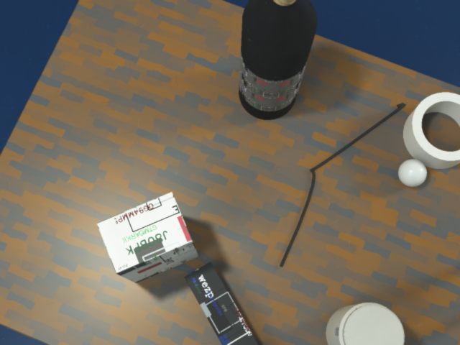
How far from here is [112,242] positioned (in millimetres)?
740

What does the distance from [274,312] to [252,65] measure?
34.5 centimetres

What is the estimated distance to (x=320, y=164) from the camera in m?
0.93

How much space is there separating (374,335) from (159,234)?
0.28 m

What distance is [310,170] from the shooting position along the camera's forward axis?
933 mm

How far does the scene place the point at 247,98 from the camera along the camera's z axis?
900 millimetres

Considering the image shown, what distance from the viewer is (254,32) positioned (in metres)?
0.72

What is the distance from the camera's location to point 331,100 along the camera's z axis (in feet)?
3.15

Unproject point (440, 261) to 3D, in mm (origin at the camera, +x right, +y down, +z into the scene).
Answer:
(301, 127, 902)

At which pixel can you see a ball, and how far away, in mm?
(412, 172), 893 mm

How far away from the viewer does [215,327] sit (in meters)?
0.84

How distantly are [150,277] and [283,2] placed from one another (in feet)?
1.43

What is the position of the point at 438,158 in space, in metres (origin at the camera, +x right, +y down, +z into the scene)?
(0.294, -0.020, 0.888)

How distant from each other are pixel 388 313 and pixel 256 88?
1.089 ft

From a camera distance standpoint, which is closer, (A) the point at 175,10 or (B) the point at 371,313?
(B) the point at 371,313

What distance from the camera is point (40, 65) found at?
1.71m

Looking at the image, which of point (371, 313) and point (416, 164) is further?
point (416, 164)

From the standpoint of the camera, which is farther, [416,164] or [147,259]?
[416,164]
